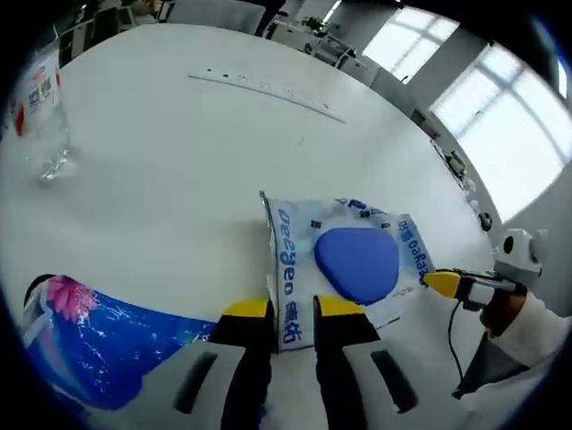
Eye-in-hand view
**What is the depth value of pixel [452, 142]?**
roughly 1535 mm

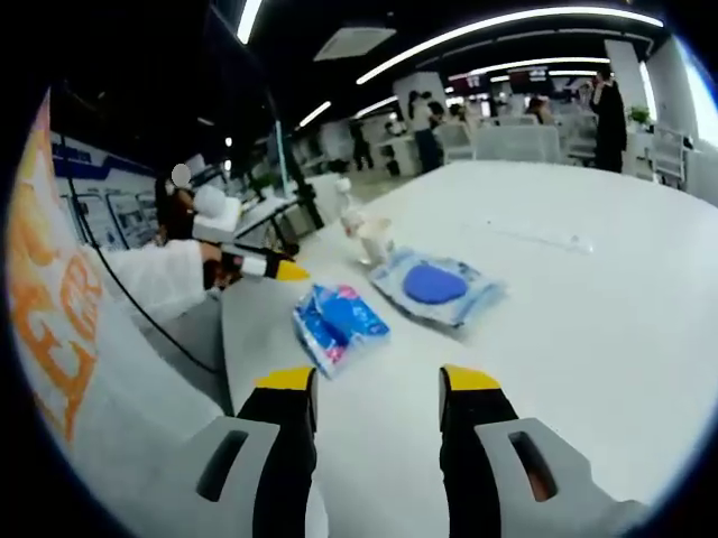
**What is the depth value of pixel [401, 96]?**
roughly 3901 mm

